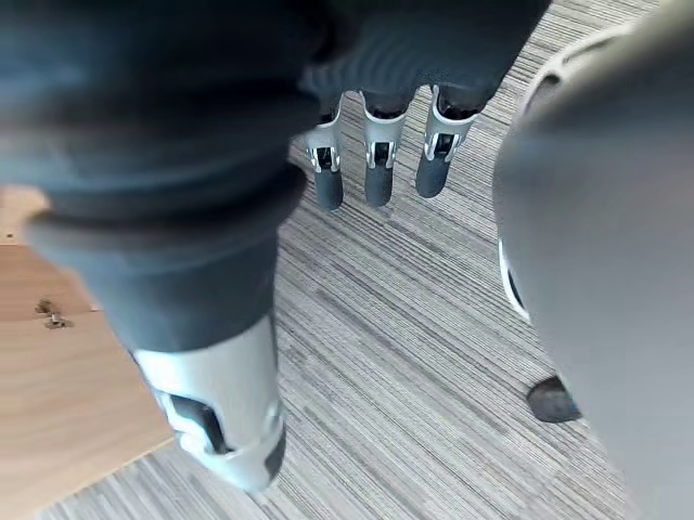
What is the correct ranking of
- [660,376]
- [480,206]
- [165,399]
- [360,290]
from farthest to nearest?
[360,290] > [480,206] > [660,376] > [165,399]

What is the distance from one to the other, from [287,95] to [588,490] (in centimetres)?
72.2

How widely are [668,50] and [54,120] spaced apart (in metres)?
0.10

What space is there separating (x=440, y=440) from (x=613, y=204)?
2.059ft

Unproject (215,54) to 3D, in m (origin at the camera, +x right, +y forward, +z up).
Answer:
(-0.015, 0.040, 0.026)

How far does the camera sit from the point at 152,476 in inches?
39.97

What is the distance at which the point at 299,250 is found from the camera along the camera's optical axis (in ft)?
2.41

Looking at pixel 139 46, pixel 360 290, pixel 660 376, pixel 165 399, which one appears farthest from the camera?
pixel 360 290

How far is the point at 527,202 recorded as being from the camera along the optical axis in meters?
0.12

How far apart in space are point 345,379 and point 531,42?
0.69 m

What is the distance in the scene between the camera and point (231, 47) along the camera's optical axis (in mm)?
41

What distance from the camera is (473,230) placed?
1.880 ft

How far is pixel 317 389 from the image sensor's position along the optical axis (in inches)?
28.81

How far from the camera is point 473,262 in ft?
1.89

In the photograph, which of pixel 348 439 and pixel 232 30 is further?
pixel 348 439

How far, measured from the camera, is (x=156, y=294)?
4.4 cm

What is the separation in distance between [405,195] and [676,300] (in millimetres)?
554

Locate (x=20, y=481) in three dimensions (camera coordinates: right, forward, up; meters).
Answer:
(-0.568, 0.575, -0.375)

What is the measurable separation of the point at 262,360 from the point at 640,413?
5.36 inches

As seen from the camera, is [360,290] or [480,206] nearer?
[480,206]

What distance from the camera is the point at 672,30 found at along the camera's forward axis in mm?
62

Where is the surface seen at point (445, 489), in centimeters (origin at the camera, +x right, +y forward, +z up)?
(20.3, 61.5, -40.5)

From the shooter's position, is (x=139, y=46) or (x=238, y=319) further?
(x=238, y=319)
